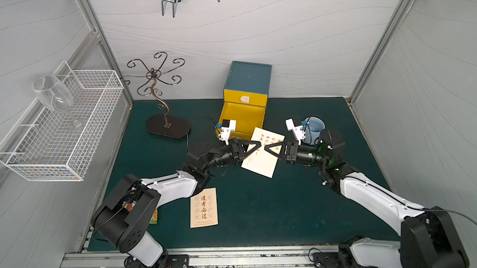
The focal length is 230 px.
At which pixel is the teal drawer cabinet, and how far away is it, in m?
(245, 76), 1.027 m
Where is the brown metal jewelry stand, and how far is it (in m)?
(168, 126), 1.112 m
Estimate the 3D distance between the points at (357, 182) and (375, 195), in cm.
5.7
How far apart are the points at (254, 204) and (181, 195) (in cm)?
37.4
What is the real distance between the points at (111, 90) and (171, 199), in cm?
41.8
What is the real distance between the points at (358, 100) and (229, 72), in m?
0.721
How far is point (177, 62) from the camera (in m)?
0.908
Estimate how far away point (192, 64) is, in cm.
110.9
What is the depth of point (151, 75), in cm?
87.7
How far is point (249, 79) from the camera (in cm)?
101.9
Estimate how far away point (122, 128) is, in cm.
118.4
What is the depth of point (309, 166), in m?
0.709
